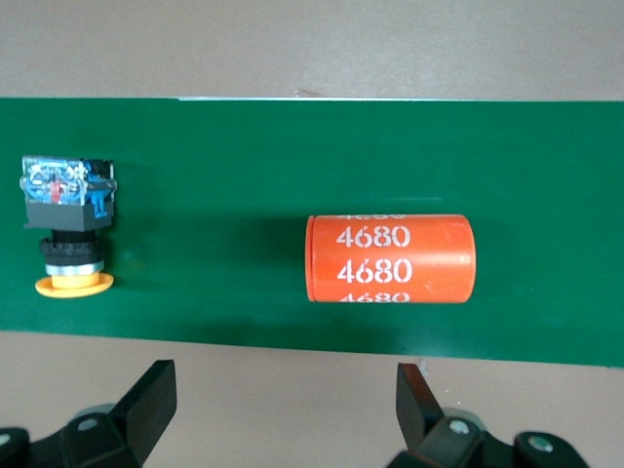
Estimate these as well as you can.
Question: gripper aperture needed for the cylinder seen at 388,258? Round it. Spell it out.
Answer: four centimetres

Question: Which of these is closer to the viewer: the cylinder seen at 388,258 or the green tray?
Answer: the cylinder

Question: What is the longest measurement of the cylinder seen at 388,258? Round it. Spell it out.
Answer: eight centimetres

